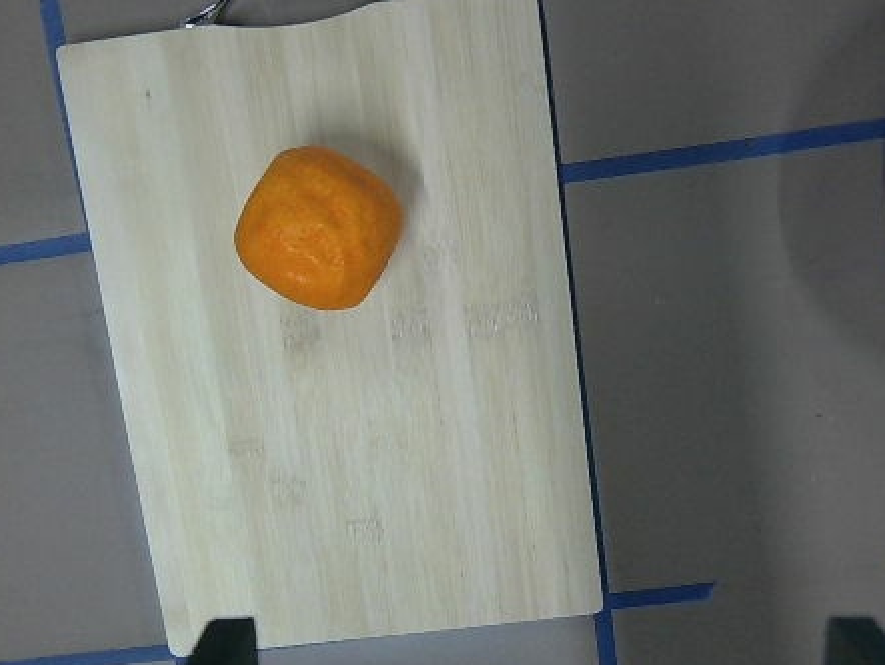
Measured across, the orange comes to 6.6 centimetres.
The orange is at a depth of 40.3 centimetres.
